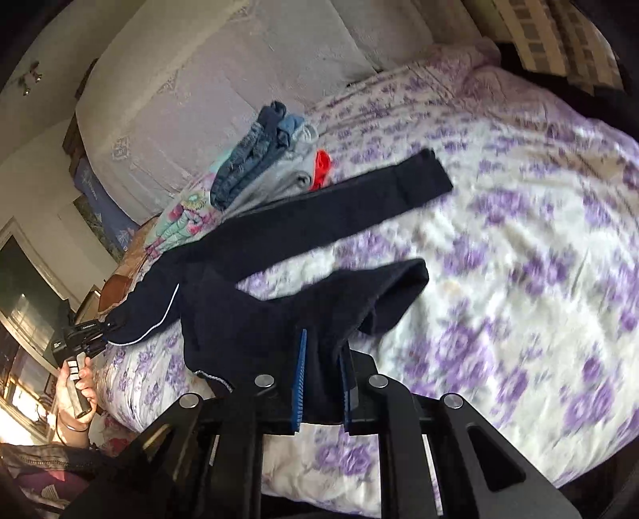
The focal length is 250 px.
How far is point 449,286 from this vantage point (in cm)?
16.8

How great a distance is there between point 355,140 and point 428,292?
20.00 inches

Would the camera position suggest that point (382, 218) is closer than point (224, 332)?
No

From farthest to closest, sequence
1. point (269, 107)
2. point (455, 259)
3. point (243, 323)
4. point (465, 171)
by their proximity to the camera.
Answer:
1. point (269, 107)
2. point (465, 171)
3. point (243, 323)
4. point (455, 259)

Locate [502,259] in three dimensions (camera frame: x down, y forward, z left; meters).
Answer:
(-0.010, 0.155, -0.142)

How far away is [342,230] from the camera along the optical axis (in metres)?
0.288

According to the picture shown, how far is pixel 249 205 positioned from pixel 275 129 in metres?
0.154

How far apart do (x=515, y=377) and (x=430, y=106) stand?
0.662 meters

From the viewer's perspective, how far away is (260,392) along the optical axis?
72 mm

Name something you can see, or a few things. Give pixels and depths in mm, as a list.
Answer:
- bed [519, 279]: 135 mm
- pants [280, 319]: 200 mm

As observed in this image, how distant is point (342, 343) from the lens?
0.349 ft

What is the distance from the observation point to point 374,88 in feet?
1.889

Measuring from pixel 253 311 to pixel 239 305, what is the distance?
0.021 m

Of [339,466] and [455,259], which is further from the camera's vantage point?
[455,259]

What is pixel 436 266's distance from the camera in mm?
188

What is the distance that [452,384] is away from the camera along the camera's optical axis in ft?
0.394

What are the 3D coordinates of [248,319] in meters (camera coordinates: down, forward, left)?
(0.043, 0.216, 0.066)

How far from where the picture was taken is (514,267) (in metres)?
0.144
